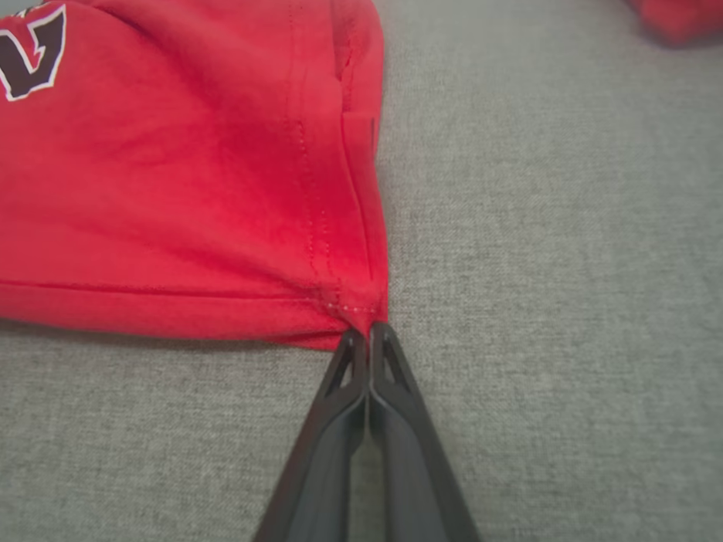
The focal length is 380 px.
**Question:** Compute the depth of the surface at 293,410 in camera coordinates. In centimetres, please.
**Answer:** ~9.9cm

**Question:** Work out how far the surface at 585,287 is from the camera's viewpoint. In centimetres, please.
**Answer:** ~10.0cm

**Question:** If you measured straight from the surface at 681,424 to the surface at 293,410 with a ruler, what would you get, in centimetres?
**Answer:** ~9.2cm

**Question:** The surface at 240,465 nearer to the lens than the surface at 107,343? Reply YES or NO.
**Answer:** YES

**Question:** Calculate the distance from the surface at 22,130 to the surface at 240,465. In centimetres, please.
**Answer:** ~16.5cm

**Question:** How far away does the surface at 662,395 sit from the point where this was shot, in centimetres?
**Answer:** ~8.4cm

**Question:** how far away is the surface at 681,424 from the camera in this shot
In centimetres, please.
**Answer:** ~8.0cm

